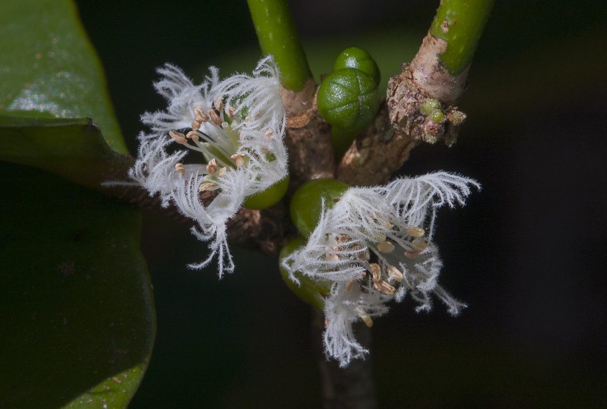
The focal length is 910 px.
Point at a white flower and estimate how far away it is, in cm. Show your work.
Pixel: (217, 147)
Opposite edges: (189, 266), (264, 58)
Size in the image = sqrt((264 - 189)^2 + (266 - 58)^2) = 221 px
Actual size ≈ 1.4 cm
Depth = focal length * actual size / size in the image = 910 * 1.4 / 221 = 5.8 cm
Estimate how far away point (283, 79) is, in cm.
5.6
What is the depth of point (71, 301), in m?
0.055
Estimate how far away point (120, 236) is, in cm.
5.7
